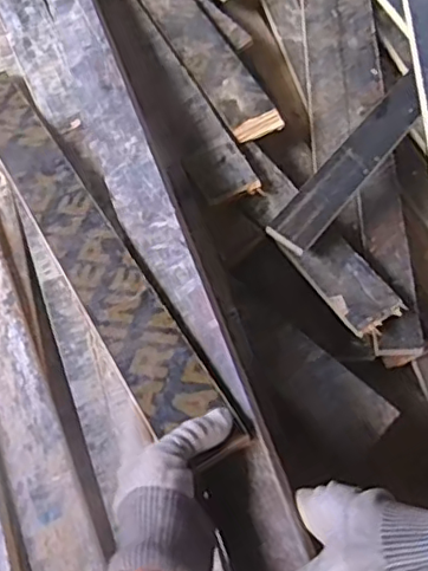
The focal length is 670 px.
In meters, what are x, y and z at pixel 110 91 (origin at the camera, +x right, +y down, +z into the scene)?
(-0.117, -0.220, 0.764)

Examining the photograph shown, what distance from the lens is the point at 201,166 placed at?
2.619 ft

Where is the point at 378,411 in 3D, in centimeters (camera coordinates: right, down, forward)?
(16.1, 12.3, 65.1)

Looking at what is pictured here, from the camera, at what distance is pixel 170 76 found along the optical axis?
33.98 inches

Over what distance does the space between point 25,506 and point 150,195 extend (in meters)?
0.32

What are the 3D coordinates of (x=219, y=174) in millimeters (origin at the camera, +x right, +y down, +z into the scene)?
(6, -131, 791)

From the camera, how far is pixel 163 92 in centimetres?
84.8

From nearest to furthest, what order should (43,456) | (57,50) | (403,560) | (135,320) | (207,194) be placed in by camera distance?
(403,560) < (135,320) < (43,456) < (207,194) < (57,50)

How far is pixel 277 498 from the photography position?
48.6 centimetres

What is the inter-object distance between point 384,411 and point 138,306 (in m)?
0.26

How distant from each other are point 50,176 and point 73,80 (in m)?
0.15

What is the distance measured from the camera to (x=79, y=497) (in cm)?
63.1

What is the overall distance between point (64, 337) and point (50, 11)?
1.527 feet

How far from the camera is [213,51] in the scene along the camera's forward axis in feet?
2.92

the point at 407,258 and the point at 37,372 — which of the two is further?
the point at 407,258

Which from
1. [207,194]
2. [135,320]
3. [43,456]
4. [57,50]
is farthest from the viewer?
[57,50]

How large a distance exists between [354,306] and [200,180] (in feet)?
0.76

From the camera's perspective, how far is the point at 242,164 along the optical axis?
789 mm

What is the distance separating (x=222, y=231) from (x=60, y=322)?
210mm

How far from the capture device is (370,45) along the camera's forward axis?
957mm

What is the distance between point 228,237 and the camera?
0.78 m

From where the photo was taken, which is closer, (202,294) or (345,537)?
(345,537)

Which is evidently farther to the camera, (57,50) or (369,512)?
(57,50)
